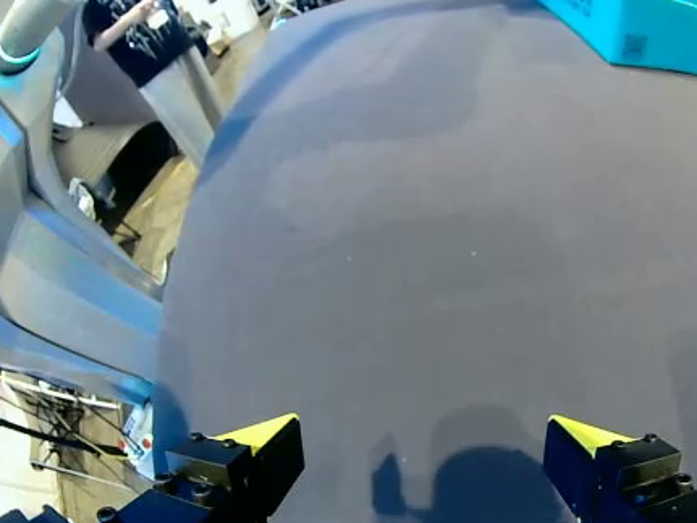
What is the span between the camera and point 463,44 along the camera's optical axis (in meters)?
0.444

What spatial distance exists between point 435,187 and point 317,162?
14.9cm

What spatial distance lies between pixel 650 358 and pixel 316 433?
0.881ft

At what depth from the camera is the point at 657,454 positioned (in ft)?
0.147

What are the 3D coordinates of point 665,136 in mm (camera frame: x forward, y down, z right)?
(249, -166, 355)

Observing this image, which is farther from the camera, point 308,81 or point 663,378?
point 308,81

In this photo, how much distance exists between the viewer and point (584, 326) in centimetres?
20.4

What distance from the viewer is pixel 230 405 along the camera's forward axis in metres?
0.281

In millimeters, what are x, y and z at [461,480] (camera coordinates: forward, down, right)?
(187, 149, 71)

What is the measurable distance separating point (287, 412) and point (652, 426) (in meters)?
0.288

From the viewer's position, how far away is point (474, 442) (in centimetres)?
19.7

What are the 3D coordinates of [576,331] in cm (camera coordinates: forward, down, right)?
(20.5, 4.9, 16.6)

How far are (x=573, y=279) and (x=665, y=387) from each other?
4.64 inches

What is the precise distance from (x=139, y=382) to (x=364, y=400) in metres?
0.689

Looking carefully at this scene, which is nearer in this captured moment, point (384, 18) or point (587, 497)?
point (587, 497)

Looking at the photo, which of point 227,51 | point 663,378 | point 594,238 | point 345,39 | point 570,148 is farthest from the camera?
point 227,51

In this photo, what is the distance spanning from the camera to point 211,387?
297mm

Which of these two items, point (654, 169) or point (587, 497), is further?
point (654, 169)

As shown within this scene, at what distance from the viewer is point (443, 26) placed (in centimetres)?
49.8

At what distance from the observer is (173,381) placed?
32.0cm

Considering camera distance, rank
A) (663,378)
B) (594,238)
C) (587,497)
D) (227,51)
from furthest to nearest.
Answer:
(227,51), (594,238), (663,378), (587,497)

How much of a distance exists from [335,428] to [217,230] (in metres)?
0.275

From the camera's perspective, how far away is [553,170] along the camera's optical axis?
0.278 m
